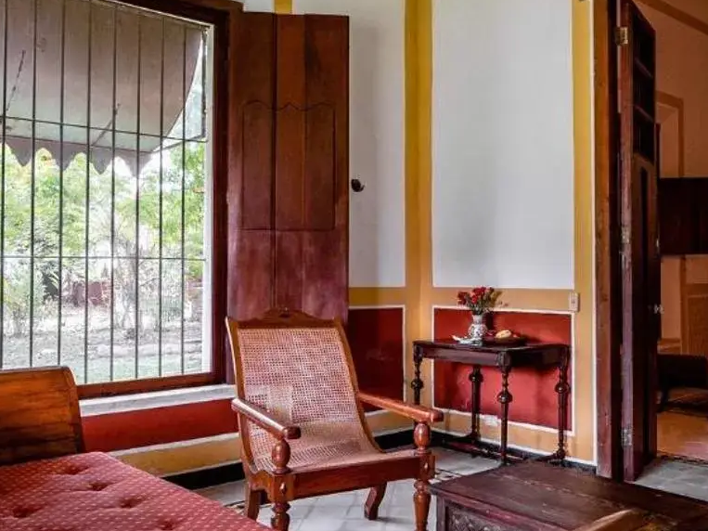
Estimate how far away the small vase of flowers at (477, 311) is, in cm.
445.7
